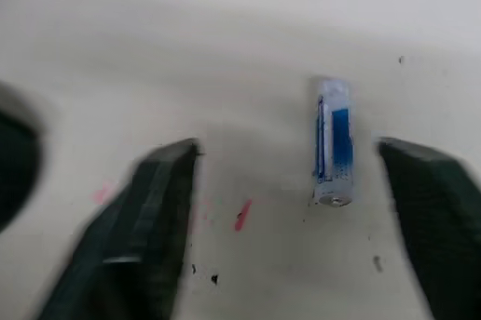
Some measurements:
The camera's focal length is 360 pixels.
(1) What's the actual width across the battery?
Solution: 1.3 cm
(2) Along the viewing direction, how far away is the battery?
[A] 39.7 cm [B] 70.4 cm [C] 12.6 cm [D] 22.4 cm
Solution: [C] 12.6 cm
